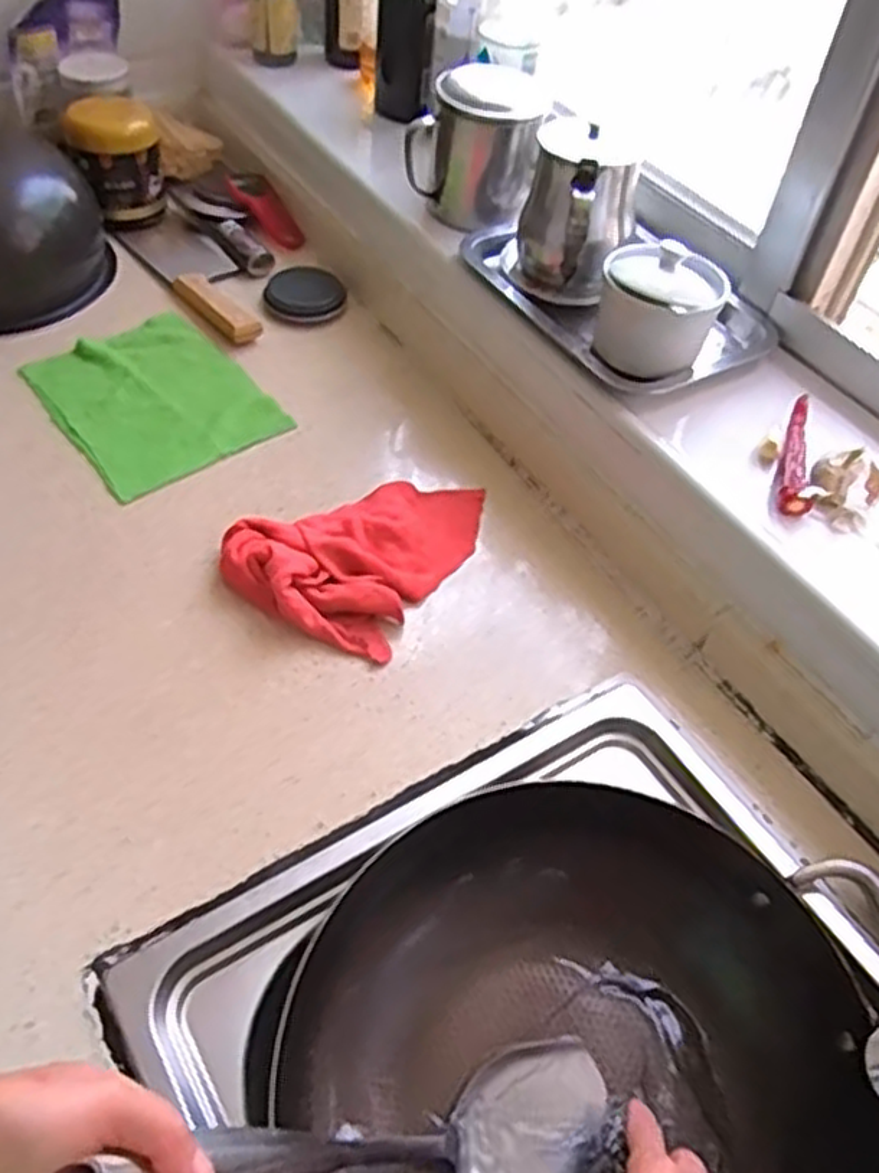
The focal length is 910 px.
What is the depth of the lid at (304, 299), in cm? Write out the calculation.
Edges: (261, 296), (347, 296)
Physical size: about 8.6 cm
Apparent size = 347 - 261 = 86 px
Distance from the camera = focal length * physical size / apparent size = 910 * 8.6 / 86 = 91.0 cm
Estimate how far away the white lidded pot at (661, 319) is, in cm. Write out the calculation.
Edges: (662, 240), (662, 379)
Physical size: about 10.8 cm
Apparent size = 379 - 240 = 139 px
Distance from the camera = focal length * physical size / apparent size = 910 * 10.8 / 139 = 70.7 cm
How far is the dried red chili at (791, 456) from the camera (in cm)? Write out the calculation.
Edges: (798, 396), (798, 517)
Physical size: about 8.8 cm
Apparent size = 517 - 396 = 121 px
Distance from the camera = focal length * physical size / apparent size = 910 * 8.8 / 121 = 66.2 cm
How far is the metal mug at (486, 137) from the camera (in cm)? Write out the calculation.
Edges: (473, 62), (473, 232)
Physical size: about 15.5 cm
Apparent size = 232 - 62 = 170 px
Distance from the camera = focal length * physical size / apparent size = 910 * 15.5 / 170 = 83.0 cm
